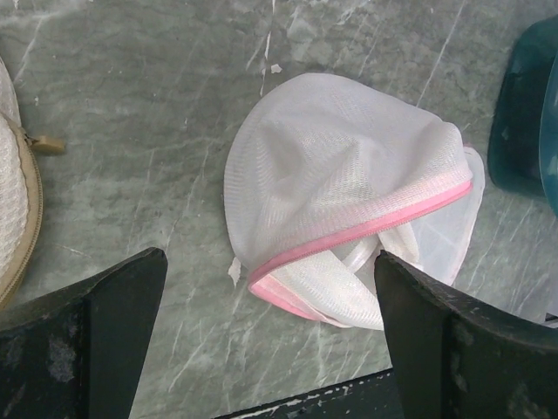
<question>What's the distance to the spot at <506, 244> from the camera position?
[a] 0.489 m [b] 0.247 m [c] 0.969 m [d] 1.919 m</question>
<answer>[a]</answer>
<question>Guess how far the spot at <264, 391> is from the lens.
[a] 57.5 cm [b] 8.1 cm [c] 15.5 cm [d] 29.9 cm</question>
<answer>[d]</answer>
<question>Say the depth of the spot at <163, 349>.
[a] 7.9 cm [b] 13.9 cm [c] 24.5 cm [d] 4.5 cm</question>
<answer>[c]</answer>
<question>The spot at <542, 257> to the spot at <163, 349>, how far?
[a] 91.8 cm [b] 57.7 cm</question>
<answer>[b]</answer>
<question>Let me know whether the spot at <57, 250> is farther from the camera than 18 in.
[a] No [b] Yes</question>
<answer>[a]</answer>
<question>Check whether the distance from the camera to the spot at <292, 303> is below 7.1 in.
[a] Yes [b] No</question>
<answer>[b]</answer>
